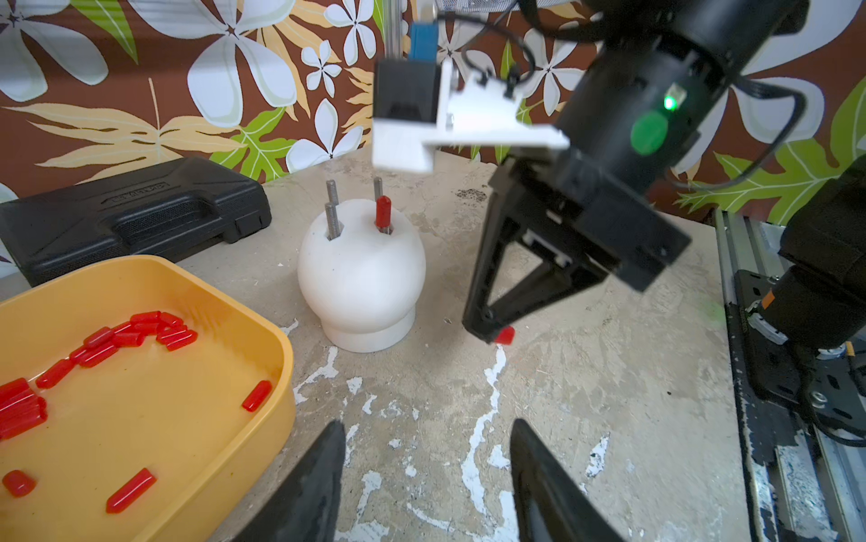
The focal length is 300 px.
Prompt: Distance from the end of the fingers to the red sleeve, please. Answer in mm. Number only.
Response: 174

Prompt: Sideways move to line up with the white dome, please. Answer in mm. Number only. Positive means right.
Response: -55

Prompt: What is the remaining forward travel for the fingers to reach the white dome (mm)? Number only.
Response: 149

